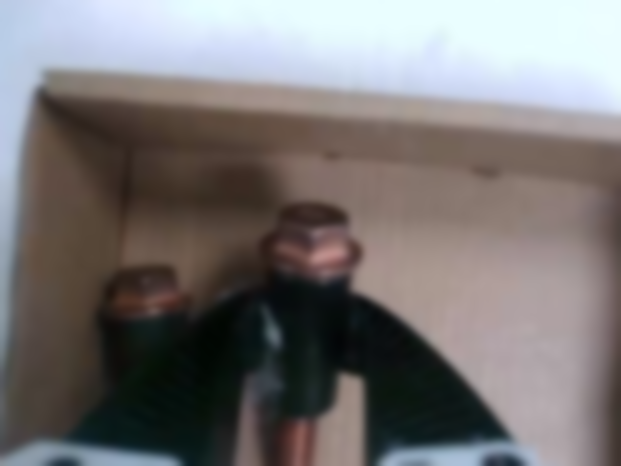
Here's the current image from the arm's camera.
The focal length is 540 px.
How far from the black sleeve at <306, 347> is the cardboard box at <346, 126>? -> 1.8 inches.
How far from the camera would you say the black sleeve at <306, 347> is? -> 4.4 inches.
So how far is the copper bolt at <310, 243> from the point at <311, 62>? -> 2.4 inches.
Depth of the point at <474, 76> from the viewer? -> 5.5 inches.
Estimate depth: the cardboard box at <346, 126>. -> 3.9 inches.
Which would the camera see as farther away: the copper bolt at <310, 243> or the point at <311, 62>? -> The point at <311, 62>.
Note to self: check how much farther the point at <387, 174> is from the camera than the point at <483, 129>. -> 1.8 inches.
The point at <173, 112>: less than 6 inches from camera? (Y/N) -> Y.
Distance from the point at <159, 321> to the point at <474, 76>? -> 4.0 inches.
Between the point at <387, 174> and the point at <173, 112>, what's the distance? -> 2.5 inches.
